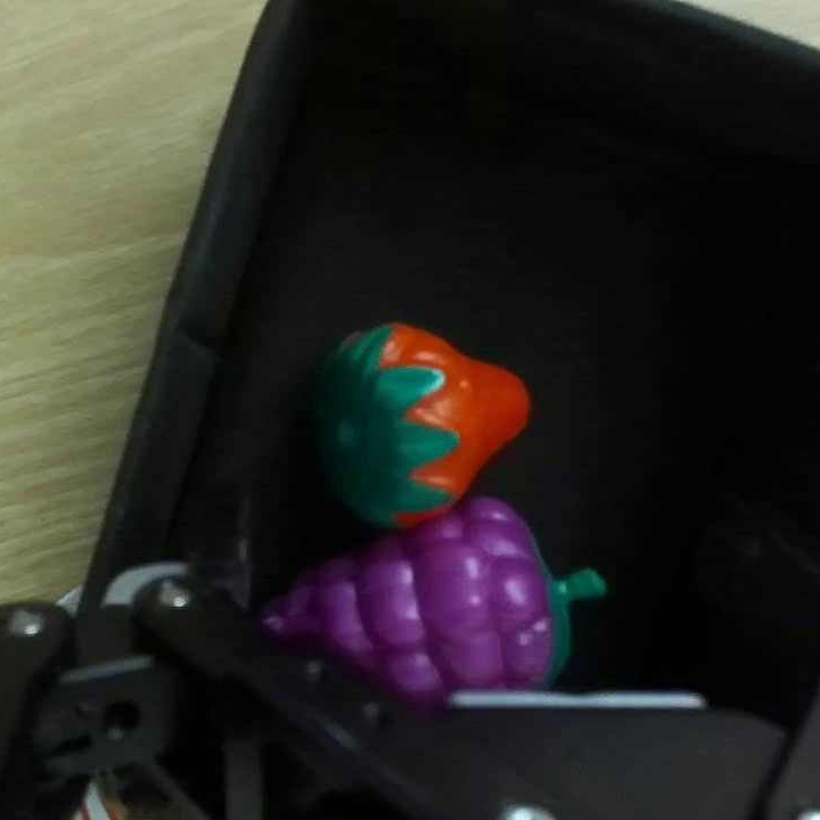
How far into the scene is the purple grapes, counting from the camera? 16.3 centimetres
How wide is the strawberry from the gripper's point of view? 4.0 centimetres
